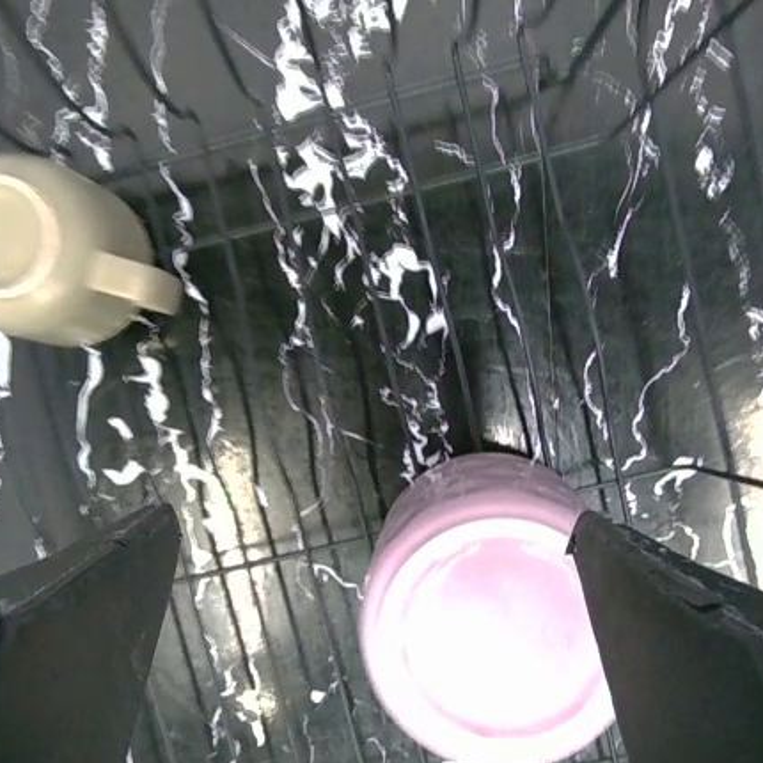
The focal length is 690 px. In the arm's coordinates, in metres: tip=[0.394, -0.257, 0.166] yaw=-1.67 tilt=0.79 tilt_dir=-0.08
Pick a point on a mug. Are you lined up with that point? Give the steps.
Mug: pixel (36, 252)
Spot straight below the gripper: (388, 451)
Offset right in the image ≈ -0.114 m
Offset up in the image ≈ 0.070 m
Image right, in the arm's axes = (cos(yaw), sin(yaw)) = (cos(-1.67), sin(-1.67)) = (-0.099, -0.995)
Image up, in the arm's axes = (-sin(yaw), cos(yaw)) = (0.995, -0.099)
Move = offset right · image right + offset up · image up = -0.114 · (-0.099, -0.995) + 0.070 · (0.995, -0.099) = (0.081, 0.106) m
New position = tip + move = (0.394, -0.257) + (0.081, 0.106) = (0.475, -0.151) m
Length of the move = √(0.081² + 0.106²) = 0.133 m
Lined up (within 0.02 m)? 0.133 ≥ 0.02, so no
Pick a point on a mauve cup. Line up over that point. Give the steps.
Mauve cup: pixel (478, 637)
Spot straight below the gripper: (388, 451)
Offset right in the image ≈ 0.028 m
Offset up in the image ≈ -0.042 m
Image right, in the arm's axes = (cos(yaw), sin(yaw)) = (cos(-1.67), sin(-1.67)) = (-0.099, -0.995)
Image up, in the arm's axes = (-sin(yaw), cos(yaw)) = (0.995, -0.099)
Move = offset right · image right + offset up · image up = 0.028 · (-0.099, -0.995) + (-0.042) · (0.995, -0.099) = (-0.045, -0.024) m
New position = tip + move = (0.394, -0.257) + (-0.045, -0.024) = (0.349, -0.281) m
Length of the move = √((-0.045)² + (-0.024)²) = 0.051 m
Lined up to begin with (within 0.02 m)? 0.051 ≥ 0.02, so no
